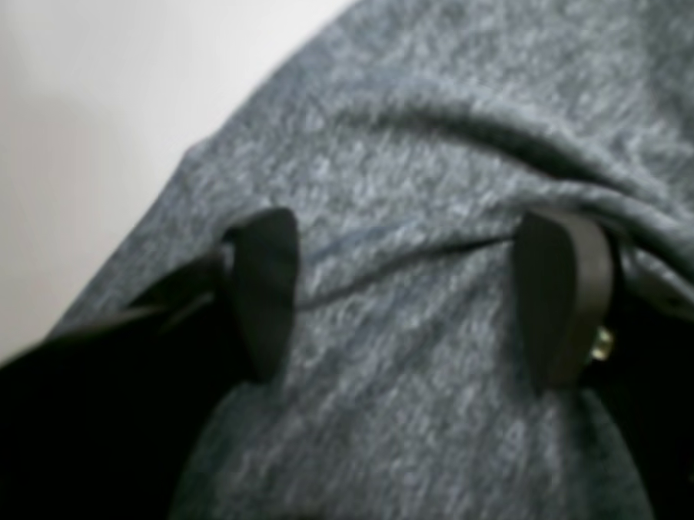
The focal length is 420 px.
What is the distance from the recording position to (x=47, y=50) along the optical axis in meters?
0.19

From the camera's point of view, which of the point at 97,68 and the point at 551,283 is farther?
the point at 97,68

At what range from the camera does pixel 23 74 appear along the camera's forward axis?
0.19 m

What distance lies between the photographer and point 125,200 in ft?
0.56

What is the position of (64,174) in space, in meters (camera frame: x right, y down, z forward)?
(-0.108, -0.033, 0.181)

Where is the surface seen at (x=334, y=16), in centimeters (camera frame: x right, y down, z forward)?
(-0.4, -9.3, 16.2)

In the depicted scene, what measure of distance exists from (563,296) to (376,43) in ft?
0.41

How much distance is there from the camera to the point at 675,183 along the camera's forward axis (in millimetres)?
126

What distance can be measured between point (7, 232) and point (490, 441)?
0.20 meters

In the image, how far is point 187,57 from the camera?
173 mm

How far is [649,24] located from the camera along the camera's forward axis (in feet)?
0.46

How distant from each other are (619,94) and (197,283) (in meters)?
0.15

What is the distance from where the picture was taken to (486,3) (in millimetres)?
153

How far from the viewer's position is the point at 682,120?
0.428ft

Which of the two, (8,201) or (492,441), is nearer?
(492,441)

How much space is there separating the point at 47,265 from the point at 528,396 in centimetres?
18.0

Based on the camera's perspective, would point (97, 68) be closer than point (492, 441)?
No

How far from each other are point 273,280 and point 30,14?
0.18 m

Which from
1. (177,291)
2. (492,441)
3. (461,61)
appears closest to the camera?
(177,291)

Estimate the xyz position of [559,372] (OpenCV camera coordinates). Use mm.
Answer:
(44, 23, 80)

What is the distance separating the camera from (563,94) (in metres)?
0.14

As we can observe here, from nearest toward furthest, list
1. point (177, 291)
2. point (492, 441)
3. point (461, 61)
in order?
1. point (177, 291)
2. point (492, 441)
3. point (461, 61)

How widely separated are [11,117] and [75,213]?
53 millimetres
